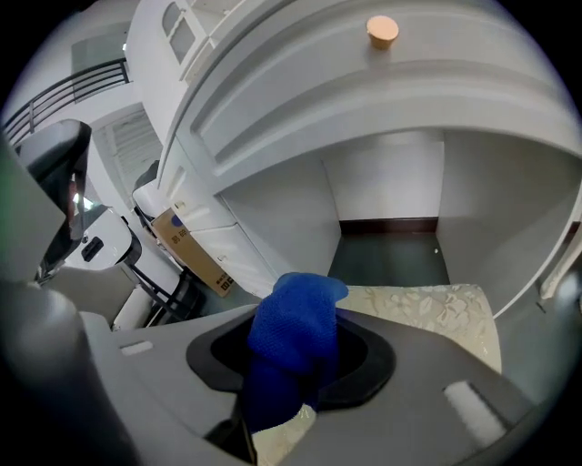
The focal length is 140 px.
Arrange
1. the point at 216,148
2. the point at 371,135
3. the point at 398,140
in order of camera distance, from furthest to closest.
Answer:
the point at 398,140
the point at 216,148
the point at 371,135

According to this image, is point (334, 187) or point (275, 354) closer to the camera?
point (275, 354)

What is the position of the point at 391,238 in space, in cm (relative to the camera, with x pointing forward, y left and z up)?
(70.1, -57.8, -1.1)

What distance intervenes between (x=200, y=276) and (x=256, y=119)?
94.8 cm

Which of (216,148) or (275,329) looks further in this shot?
(216,148)

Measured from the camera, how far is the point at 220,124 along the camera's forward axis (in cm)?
13.2

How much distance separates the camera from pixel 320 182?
24.71 inches

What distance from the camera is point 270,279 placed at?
0.420 metres

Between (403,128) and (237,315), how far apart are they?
7.04 inches

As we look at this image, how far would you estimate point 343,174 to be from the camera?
2.143 feet

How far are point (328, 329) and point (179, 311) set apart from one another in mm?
1147

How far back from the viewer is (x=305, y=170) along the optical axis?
512 millimetres

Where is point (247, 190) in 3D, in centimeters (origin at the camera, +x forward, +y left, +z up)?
(30.0, 10.2, 10.5)

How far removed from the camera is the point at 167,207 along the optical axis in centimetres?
64.6

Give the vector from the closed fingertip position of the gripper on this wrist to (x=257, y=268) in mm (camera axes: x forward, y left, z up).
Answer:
(289, 95, -42)

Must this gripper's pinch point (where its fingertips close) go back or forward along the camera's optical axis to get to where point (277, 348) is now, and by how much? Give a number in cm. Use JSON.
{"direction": "back", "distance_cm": 4.2}

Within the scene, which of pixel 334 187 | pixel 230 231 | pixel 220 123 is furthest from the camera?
pixel 334 187

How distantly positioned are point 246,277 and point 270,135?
0.504m

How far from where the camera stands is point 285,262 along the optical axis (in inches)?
16.58

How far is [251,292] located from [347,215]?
2.371 ft

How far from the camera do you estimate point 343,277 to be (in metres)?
0.671

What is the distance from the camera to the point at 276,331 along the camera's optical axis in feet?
0.227

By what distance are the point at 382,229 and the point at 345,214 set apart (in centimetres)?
24.6

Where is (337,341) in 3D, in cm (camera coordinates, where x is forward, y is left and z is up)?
(6.9, -2.8, -6.4)

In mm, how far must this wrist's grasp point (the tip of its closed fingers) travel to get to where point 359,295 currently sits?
107

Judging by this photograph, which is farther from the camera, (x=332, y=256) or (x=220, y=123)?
(x=332, y=256)

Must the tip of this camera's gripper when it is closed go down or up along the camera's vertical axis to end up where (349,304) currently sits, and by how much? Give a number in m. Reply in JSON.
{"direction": "down", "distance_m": 0.031}
